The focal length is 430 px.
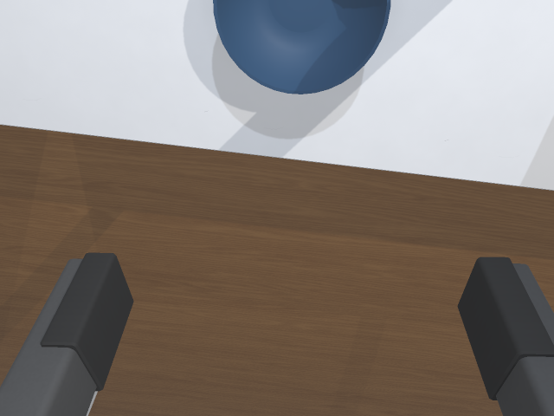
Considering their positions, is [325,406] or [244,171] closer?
[244,171]

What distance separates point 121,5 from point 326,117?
0.713ft

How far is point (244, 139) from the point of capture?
1.517ft

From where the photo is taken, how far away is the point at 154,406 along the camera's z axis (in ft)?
7.56

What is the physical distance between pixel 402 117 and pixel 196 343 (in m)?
1.71

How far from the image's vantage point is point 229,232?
149.3cm

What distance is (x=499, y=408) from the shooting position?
2.12 meters

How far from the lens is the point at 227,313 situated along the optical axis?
5.812 ft

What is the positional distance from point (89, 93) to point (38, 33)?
0.07m

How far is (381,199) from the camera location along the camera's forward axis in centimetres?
136.9

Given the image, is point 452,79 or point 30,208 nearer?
point 452,79

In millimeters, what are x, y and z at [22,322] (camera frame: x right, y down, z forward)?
(-1123, 505, 1892)

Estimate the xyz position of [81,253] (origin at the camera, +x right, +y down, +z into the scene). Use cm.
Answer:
(-72.6, 16.9, 159.8)

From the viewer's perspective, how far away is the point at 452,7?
0.37 m

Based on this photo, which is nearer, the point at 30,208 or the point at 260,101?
the point at 260,101

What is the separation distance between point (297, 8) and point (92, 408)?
2570 millimetres

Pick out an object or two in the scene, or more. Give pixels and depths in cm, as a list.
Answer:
- bowl (300,40): 39.0 cm

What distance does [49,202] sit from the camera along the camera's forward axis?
4.764ft
